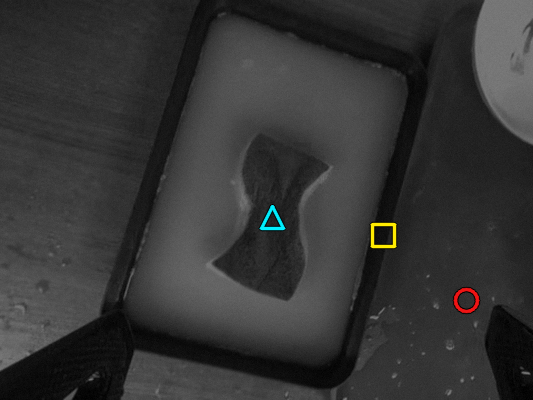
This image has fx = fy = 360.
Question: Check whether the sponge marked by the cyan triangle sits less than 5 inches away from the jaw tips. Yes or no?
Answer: no

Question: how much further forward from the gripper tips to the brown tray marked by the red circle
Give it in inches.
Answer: 7.4 inches

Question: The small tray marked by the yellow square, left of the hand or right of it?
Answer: right

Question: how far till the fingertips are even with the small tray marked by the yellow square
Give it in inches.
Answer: 8.2 inches

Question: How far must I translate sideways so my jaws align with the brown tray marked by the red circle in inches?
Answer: 5.7 inches to the right

